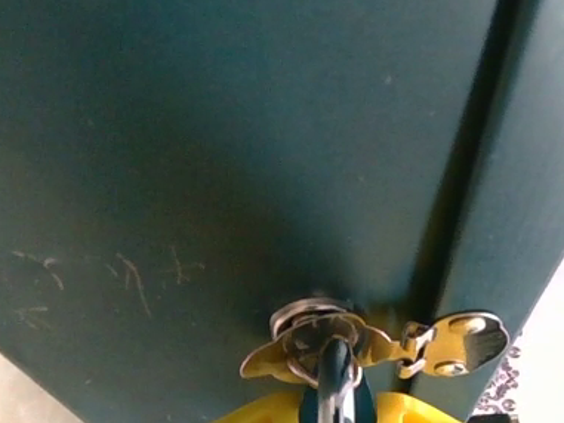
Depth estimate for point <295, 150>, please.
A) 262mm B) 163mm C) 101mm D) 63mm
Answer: D)
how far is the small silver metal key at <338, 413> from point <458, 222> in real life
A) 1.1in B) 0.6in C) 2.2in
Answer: A)
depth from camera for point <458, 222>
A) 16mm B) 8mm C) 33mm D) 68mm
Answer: D)
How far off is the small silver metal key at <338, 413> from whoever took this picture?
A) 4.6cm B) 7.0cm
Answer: B)
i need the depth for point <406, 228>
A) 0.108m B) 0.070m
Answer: B)
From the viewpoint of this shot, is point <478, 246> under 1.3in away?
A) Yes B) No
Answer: B)
